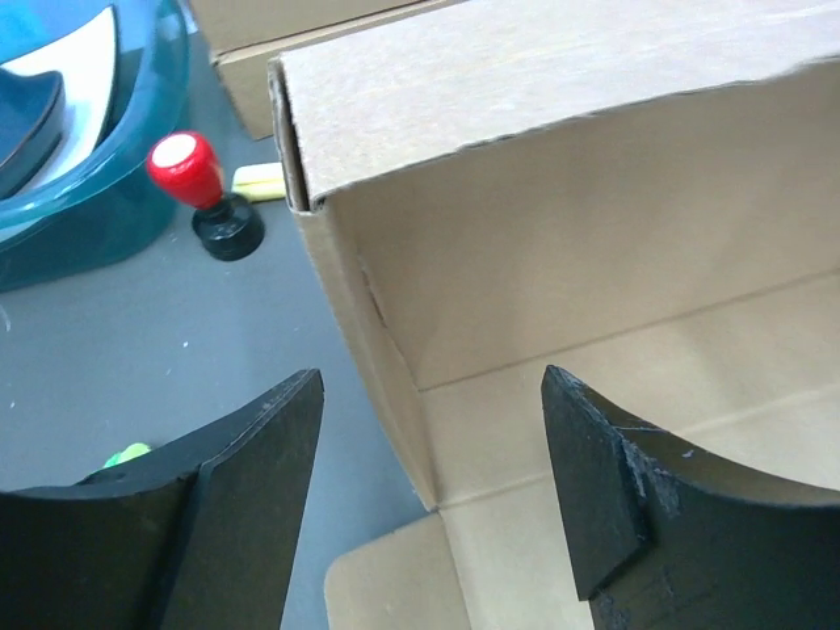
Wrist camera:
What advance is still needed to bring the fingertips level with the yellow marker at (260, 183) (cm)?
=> 20.3 cm
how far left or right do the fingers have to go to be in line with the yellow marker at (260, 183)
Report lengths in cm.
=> left: 11.3 cm
